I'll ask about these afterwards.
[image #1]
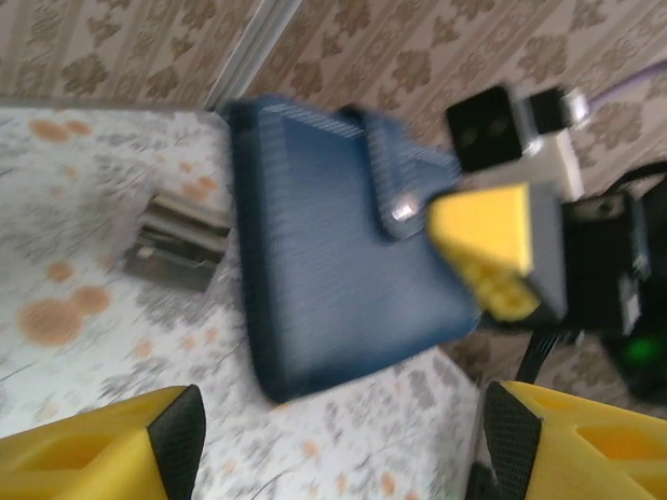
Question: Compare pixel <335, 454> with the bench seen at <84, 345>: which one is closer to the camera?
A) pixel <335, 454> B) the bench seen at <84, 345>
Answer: B) the bench seen at <84, 345>

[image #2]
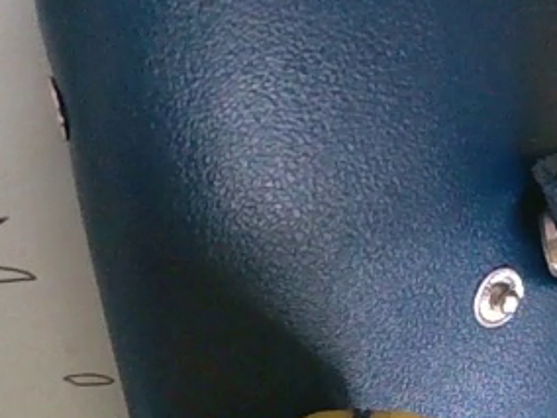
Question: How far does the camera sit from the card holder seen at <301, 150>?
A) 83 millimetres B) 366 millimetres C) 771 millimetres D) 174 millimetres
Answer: A) 83 millimetres

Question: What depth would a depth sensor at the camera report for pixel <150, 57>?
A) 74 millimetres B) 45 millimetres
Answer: A) 74 millimetres

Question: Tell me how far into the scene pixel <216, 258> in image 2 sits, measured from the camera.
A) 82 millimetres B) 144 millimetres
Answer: A) 82 millimetres

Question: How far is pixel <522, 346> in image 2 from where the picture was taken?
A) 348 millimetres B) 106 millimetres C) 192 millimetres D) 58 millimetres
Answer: B) 106 millimetres

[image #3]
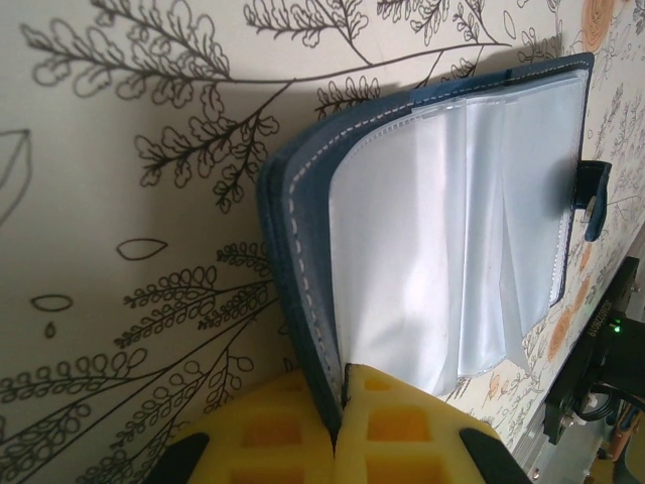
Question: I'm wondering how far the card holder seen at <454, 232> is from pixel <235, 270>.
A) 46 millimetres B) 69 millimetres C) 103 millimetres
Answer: B) 69 millimetres

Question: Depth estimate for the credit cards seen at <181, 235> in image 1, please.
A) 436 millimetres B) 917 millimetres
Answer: A) 436 millimetres

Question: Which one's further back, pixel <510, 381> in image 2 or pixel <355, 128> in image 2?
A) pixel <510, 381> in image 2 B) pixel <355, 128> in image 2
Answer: A) pixel <510, 381> in image 2

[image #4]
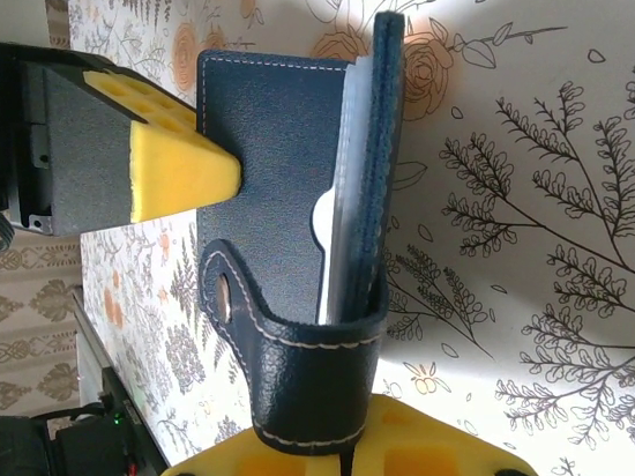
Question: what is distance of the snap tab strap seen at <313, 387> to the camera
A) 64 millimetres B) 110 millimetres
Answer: A) 64 millimetres

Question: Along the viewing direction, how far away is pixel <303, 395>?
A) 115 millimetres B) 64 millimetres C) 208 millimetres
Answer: B) 64 millimetres

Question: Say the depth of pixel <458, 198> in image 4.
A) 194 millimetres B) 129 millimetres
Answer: B) 129 millimetres

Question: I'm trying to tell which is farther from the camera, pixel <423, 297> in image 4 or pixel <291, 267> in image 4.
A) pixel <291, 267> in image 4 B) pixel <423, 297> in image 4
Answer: A) pixel <291, 267> in image 4

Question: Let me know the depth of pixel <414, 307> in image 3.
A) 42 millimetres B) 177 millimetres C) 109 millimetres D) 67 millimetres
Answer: C) 109 millimetres

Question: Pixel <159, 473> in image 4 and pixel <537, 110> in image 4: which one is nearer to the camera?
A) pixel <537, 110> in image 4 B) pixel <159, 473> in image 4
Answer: A) pixel <537, 110> in image 4

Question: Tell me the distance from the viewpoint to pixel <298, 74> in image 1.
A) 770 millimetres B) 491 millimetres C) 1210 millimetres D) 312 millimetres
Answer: A) 770 millimetres

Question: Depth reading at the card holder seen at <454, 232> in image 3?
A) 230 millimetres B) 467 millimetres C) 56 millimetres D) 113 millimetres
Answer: D) 113 millimetres

